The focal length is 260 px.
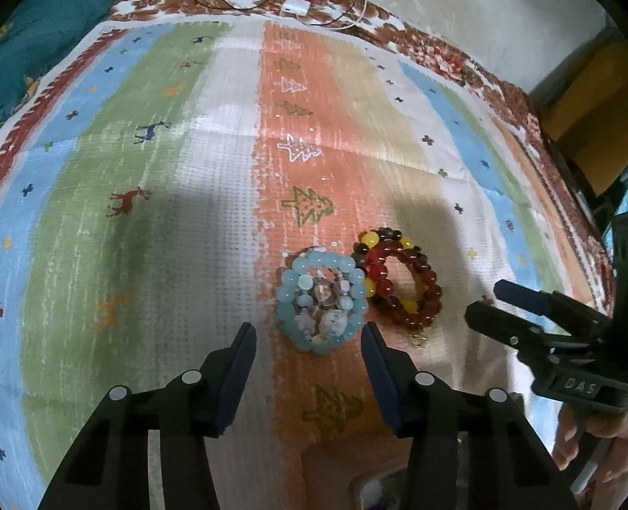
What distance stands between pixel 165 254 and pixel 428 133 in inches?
14.74

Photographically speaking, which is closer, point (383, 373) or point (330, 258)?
point (383, 373)

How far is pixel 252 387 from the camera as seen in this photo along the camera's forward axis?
5.25 inches

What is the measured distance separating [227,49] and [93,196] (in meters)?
0.301

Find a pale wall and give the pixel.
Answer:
(495, 20)

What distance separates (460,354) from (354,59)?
0.501 metres

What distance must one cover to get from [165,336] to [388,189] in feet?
0.739

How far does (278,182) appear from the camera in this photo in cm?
20.3

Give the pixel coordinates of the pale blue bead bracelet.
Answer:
(322, 301)

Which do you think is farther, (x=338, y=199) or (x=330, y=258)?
(x=338, y=199)

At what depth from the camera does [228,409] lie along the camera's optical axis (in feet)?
0.233

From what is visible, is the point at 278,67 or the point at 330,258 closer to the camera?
the point at 330,258

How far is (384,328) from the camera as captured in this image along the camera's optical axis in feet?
0.588

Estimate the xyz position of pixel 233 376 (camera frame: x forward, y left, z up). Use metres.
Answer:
(0.082, 0.028, -0.043)

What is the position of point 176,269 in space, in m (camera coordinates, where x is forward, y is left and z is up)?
(0.148, 0.086, -0.009)

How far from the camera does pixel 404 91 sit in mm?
386

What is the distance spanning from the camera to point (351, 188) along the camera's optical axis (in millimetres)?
226

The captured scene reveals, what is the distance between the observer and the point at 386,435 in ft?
0.434

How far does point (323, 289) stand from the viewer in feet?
0.576
